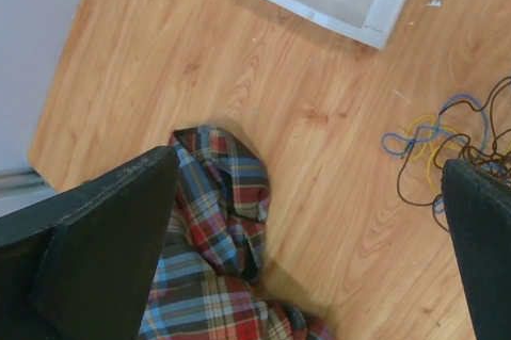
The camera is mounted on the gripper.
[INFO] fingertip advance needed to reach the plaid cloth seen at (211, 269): 8.6 centimetres
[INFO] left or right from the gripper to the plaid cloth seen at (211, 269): Left
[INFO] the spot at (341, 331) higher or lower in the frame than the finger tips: Lower
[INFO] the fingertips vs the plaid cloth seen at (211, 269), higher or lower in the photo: Higher
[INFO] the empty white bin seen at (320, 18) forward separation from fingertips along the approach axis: 23.7 centimetres
